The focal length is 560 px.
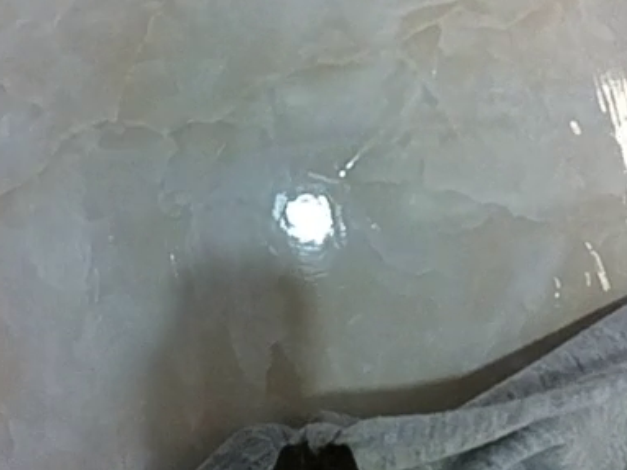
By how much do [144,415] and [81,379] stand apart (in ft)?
0.067

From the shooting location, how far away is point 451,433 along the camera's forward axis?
0.428ft

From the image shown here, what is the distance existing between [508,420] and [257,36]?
0.409ft

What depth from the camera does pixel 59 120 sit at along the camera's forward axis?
147 millimetres

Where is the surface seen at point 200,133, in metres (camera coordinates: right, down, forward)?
(-0.031, -0.028, 0.149)

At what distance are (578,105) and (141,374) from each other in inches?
5.94

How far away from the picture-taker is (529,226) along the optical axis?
15.3cm

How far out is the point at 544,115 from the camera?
155 mm

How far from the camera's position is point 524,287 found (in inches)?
5.96

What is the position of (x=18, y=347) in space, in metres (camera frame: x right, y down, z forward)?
(-0.083, 0.034, 0.142)

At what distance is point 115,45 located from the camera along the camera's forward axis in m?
0.149

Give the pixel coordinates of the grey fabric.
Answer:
[581, 454]

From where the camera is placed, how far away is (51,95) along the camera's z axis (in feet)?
0.482

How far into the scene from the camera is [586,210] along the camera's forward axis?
154mm

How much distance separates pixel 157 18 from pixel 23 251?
0.256 ft
